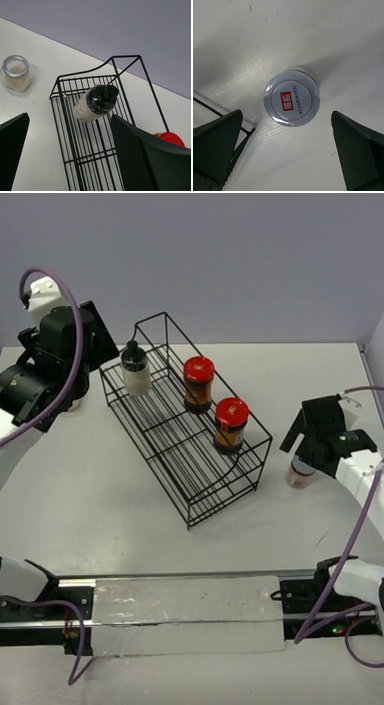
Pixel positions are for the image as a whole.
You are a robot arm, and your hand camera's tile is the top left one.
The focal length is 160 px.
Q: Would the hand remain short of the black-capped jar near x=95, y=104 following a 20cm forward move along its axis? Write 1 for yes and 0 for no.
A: 0
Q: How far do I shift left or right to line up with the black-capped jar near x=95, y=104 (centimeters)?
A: 4.4cm right
